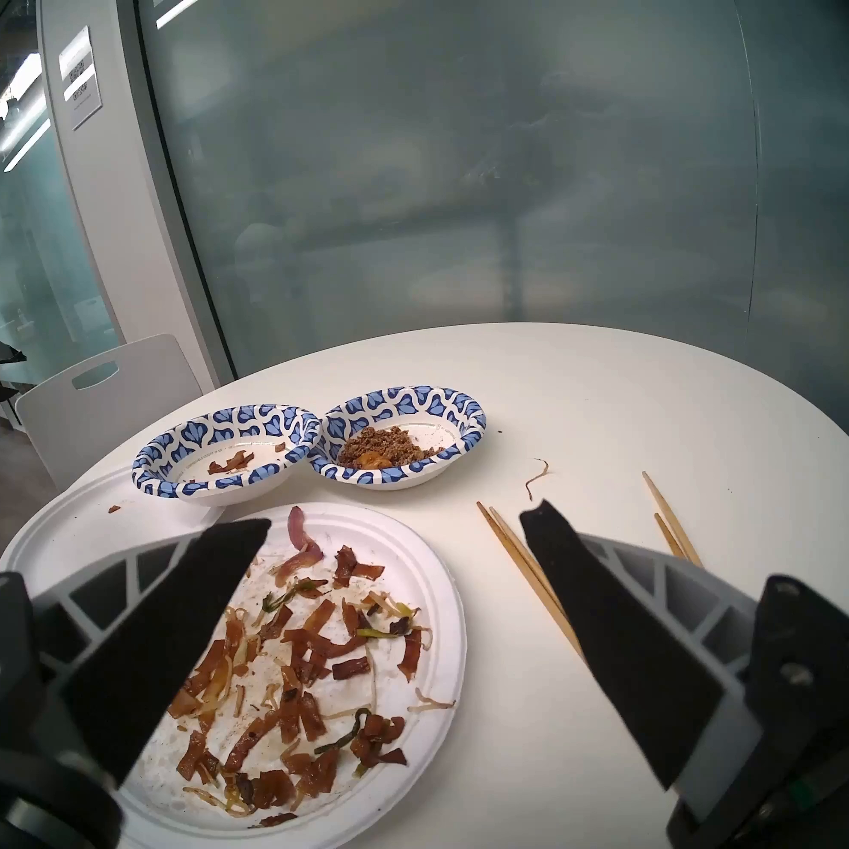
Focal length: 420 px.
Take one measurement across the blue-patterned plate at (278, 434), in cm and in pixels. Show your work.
True size: about 17.6 cm
Edge pixels: (135, 484), (320, 429)
Size in the image = sqrt((320 - 135)^2 + (484 - 429)^2) = 193 px
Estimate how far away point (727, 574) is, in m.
0.240
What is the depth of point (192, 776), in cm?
18.5
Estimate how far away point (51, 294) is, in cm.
203.8
